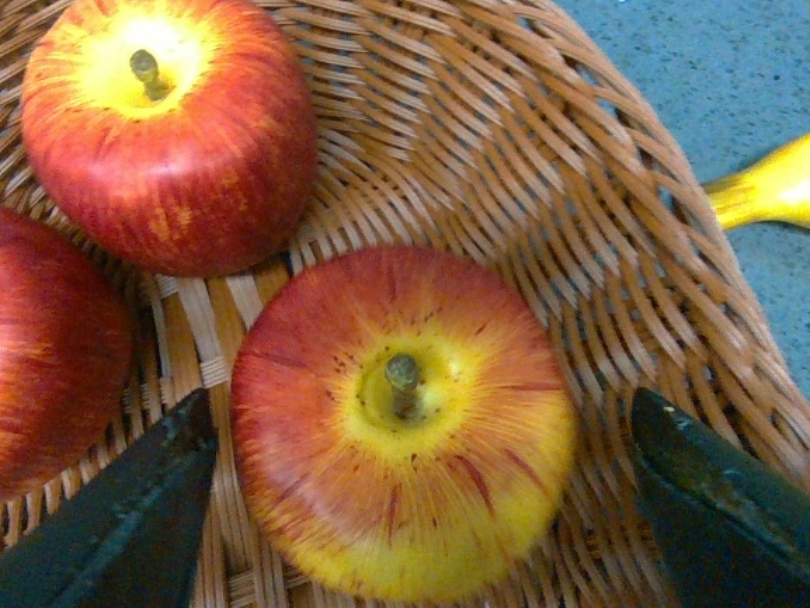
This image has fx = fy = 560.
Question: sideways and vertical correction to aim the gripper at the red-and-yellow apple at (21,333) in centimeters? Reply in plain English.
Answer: The lateral and vertical move bringing the gripper in line with the red-and-yellow apple at (21,333) is 7.6 cm to the left and 0.5 cm up.

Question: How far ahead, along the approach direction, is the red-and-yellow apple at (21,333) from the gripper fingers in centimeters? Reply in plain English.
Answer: The gripper's remaining advance to be level with the red-and-yellow apple at (21,333) is 1.3 cm.

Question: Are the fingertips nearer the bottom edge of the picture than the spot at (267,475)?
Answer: No.

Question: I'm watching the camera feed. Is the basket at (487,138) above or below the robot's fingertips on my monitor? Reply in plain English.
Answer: In the picture, the basket at (487,138) is above the robot's fingertips.

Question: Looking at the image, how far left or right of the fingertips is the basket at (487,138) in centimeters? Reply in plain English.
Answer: To be in line with the basket, the fingertips should slide 2.8 cm to the right.

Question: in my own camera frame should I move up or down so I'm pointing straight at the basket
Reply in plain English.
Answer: For pointing at the basket, the required shift in the wrist image is up.

